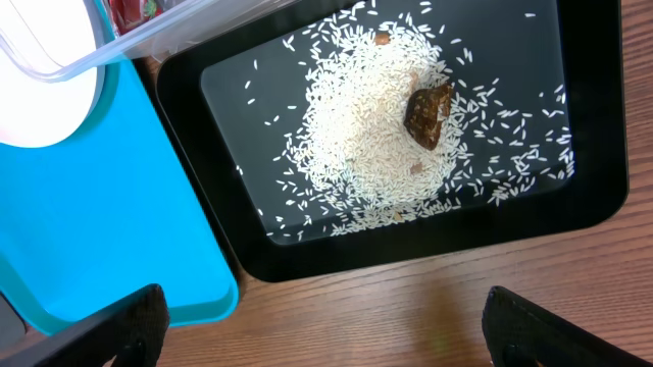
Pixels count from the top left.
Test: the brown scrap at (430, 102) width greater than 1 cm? yes
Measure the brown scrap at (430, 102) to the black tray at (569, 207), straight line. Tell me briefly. Looks like 12.9 cm.
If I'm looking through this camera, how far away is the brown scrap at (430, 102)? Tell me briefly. Close to 21.3 cm.
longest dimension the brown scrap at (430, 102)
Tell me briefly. Around 3.7 cm long.
